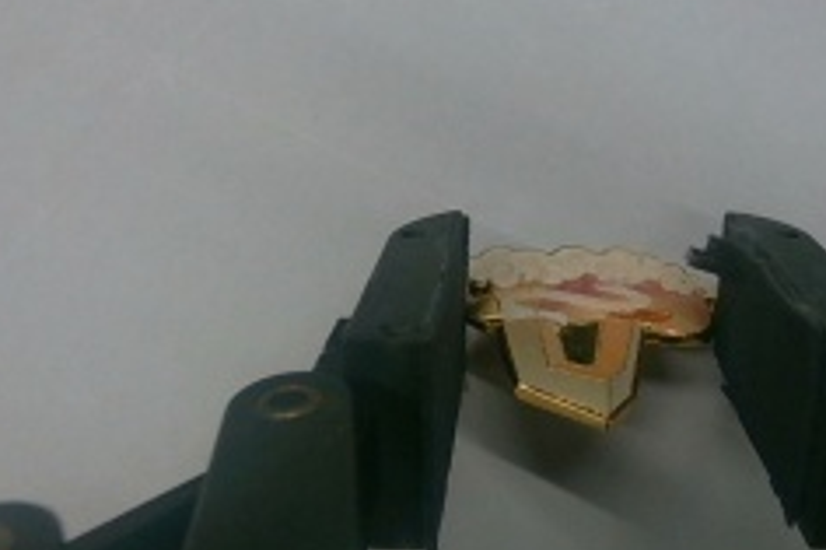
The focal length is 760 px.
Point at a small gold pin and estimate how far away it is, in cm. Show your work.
Location: (572, 303)
Edge pixels: (502, 338), (701, 338)
Span in the image = 701 - 502 = 199 px
Actual span ~ 2.5 cm
Depth = focal length * actual span / span in the image = 760 * 2.5 / 199 = 9.5 cm
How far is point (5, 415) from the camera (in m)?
0.110
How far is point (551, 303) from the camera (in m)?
0.089
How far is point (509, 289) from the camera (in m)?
0.091
